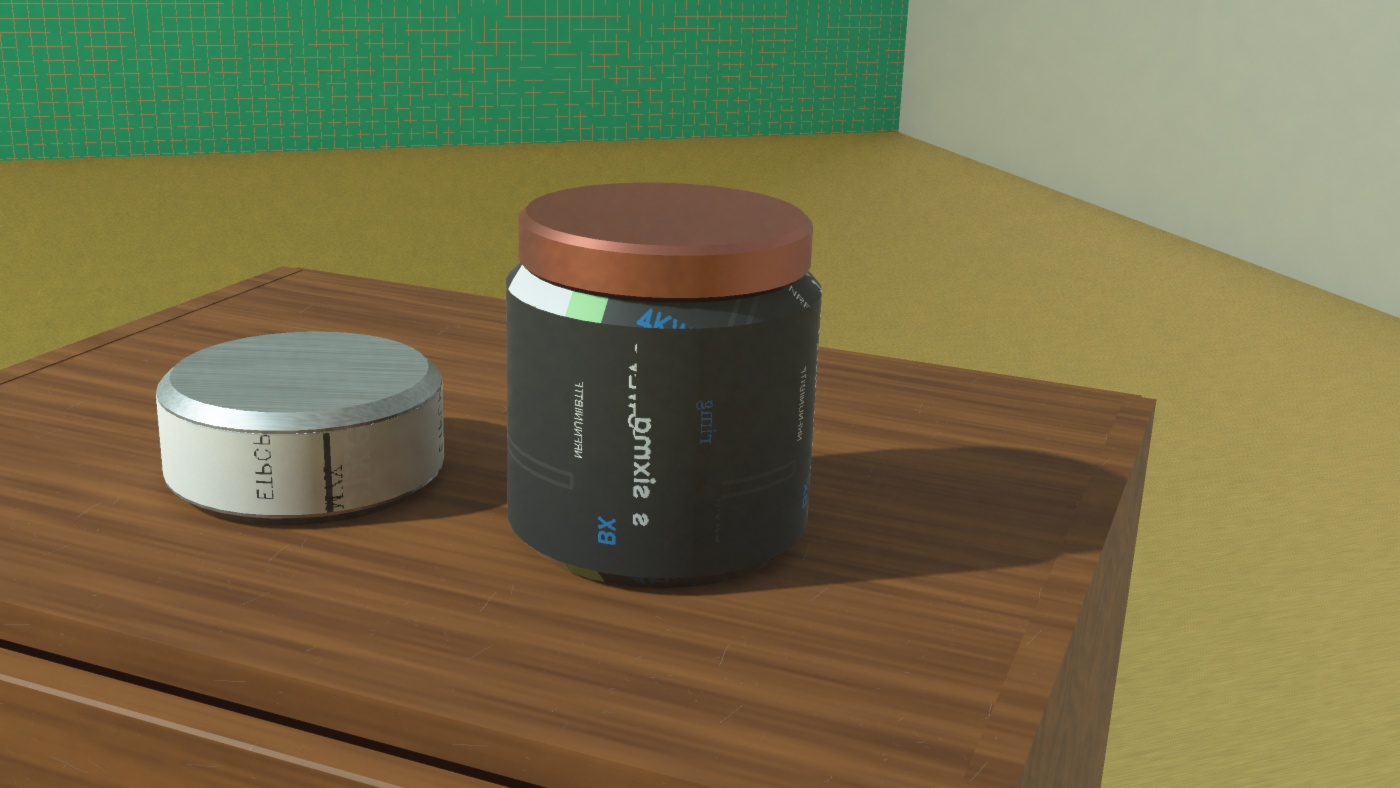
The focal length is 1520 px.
depth at the jar at column 661, row 381: 38.8 cm
the spot at pixel column 501, row 381 or the spot at pixel column 587, row 474 nearer camera: The spot at pixel column 587, row 474
measured depth of the can at column 301, row 427: 43.1 cm
